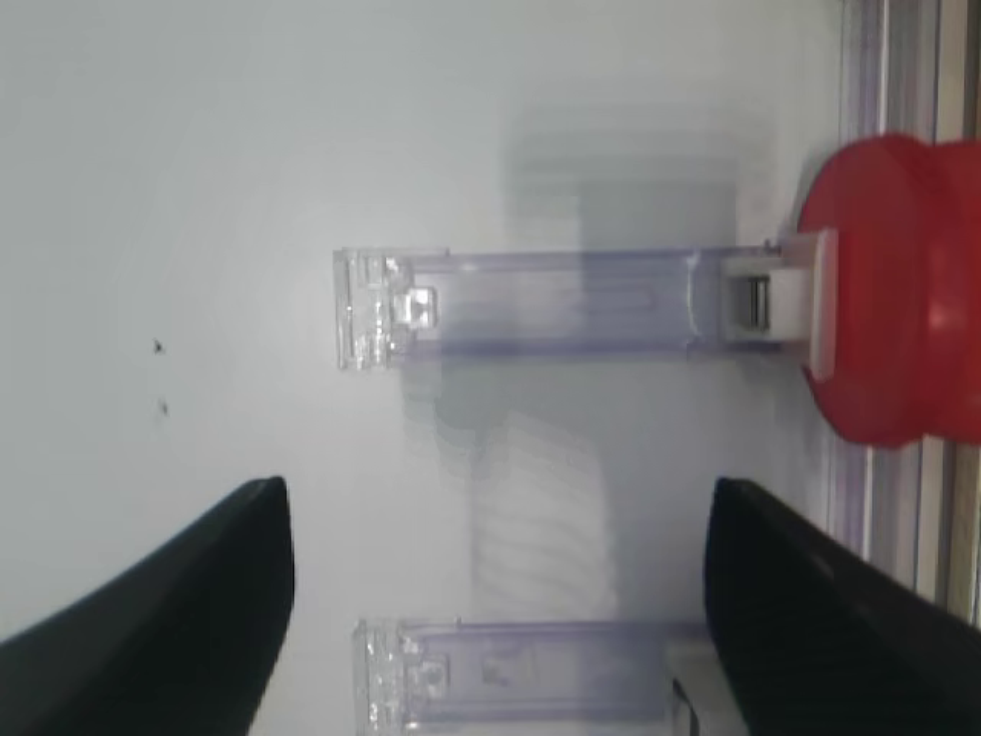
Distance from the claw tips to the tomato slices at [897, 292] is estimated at 11.9 cm.
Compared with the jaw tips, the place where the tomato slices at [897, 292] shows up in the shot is higher.
